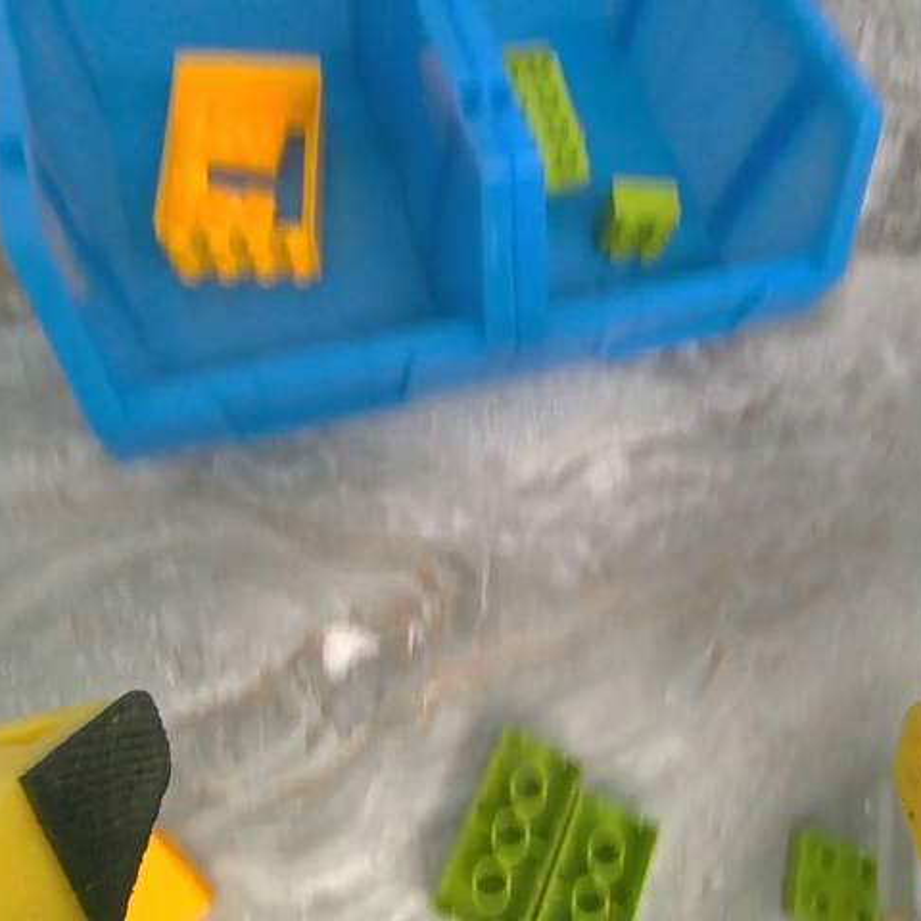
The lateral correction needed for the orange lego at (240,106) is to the left.
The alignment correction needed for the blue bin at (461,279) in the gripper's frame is 2.4 cm to the left and 0.9 cm up.
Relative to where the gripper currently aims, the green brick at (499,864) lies 0.7 cm to the left and 16.0 cm down.
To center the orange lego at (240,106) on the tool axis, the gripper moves 13.3 cm to the left and 7.1 cm up.
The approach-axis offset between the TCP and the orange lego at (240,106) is 31.9 cm.
